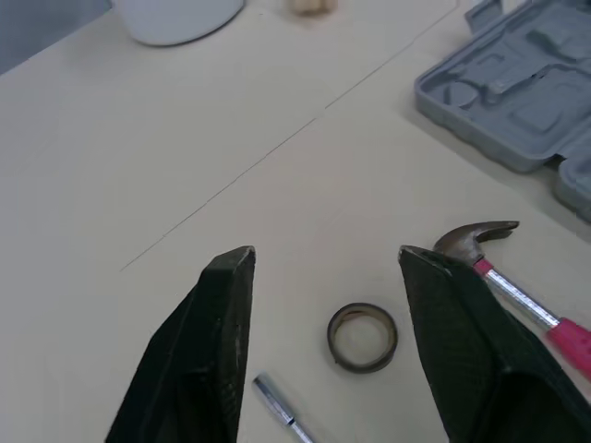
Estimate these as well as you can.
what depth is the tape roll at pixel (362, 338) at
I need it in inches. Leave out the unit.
8.8
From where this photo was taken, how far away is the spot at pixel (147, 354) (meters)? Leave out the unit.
0.064
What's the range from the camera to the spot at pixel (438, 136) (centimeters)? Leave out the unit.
29.2
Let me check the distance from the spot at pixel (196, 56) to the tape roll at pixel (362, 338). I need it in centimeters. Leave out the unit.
36.7
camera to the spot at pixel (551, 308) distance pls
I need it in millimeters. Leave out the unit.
212
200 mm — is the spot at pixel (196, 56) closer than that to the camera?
no
